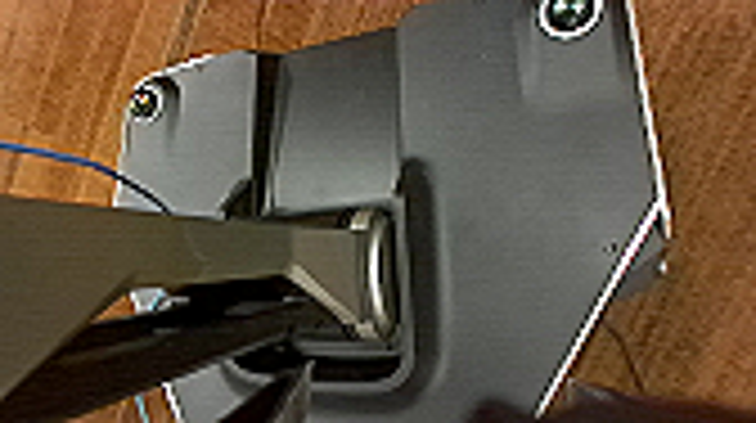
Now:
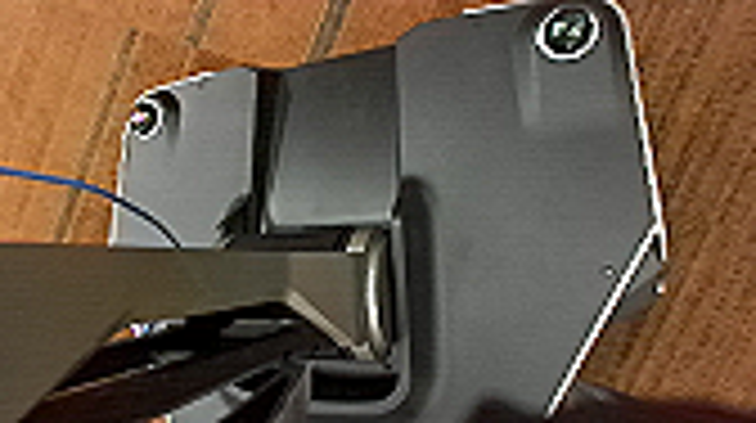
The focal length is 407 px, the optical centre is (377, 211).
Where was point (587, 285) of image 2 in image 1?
[588, 267]
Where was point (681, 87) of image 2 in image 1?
[685, 68]
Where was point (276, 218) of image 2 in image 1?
[278, 200]
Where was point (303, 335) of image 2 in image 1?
[308, 311]
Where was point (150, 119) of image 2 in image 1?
[150, 104]
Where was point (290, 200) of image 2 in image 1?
[292, 182]
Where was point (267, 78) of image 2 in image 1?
[267, 61]
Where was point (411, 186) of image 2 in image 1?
[413, 167]
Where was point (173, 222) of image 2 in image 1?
[176, 205]
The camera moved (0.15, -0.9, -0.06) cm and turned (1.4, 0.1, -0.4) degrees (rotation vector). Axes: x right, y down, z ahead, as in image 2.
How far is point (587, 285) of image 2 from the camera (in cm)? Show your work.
Match in image 1: (588, 267)
Lens distortion: small
With the camera's turn undone = (588, 267) rotated by (-1.4, -0.1, 0.4) degrees = (587, 279)
Parallax in y = 279 − 285 = -6 px, too small to triangulate
Depth by eye ≈ 36.2 cm
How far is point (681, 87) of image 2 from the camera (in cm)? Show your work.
Match in image 1: (685, 68)
Lens distortion: small
With the camera's turn undone = (685, 68) rotated by (-1.4, -0.1, 0.4) degrees = (682, 81)
Parallax in y = 81 − 87 = -6 px, too small to triangulate
Depth by eye ≈ 58.2 cm
